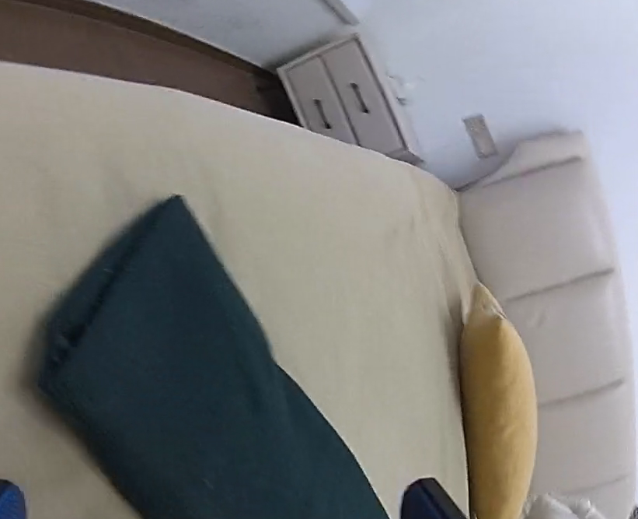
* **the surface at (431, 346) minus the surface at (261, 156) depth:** 12 inches
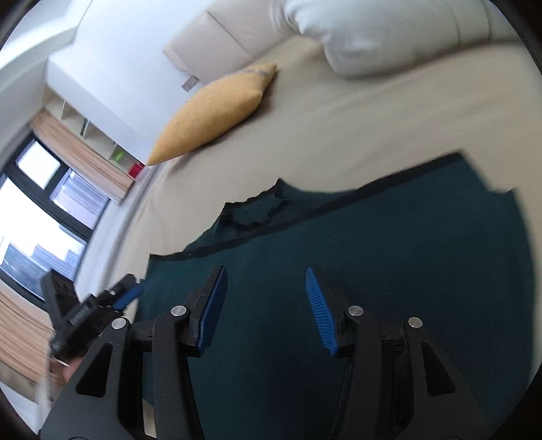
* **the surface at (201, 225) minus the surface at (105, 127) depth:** -54 inches
